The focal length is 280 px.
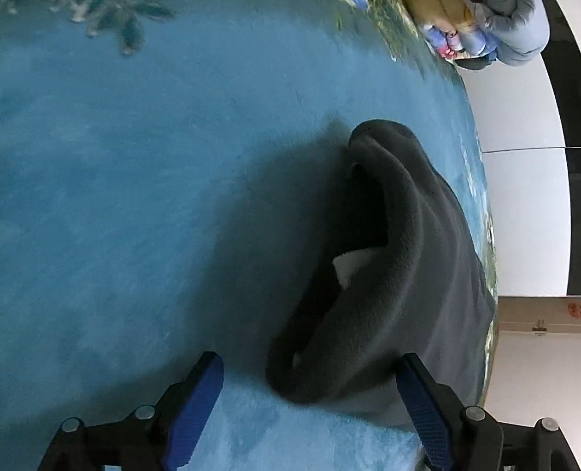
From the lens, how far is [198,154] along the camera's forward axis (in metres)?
0.13

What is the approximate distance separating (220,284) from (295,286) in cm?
5.1

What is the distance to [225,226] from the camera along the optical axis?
0.14 metres

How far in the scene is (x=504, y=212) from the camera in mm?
1380

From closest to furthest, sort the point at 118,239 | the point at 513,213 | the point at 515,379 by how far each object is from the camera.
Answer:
the point at 118,239, the point at 513,213, the point at 515,379

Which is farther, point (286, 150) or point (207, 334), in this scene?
point (286, 150)

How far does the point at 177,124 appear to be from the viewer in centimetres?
12.4

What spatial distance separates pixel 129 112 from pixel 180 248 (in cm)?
6.9

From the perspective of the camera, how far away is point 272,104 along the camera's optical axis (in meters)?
0.17

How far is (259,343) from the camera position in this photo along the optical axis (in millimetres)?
143

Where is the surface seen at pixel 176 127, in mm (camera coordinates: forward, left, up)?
(123, 55, 54)

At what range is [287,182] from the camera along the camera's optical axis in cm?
17.4

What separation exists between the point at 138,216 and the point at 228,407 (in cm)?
10.1

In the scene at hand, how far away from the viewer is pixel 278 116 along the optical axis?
0.17 meters

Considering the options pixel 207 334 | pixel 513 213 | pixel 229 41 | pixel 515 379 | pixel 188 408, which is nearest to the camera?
pixel 188 408

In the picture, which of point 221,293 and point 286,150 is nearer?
point 221,293

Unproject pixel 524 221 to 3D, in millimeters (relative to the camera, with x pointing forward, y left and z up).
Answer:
(1315, -1419, 147)

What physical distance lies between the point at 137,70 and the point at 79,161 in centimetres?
5.4

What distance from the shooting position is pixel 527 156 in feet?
3.81

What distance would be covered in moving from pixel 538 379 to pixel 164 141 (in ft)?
10.44

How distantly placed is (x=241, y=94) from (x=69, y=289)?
0.452 feet

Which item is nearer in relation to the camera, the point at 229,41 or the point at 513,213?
the point at 229,41

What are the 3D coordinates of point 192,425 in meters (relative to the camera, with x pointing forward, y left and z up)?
(0.078, 0.035, -0.064)
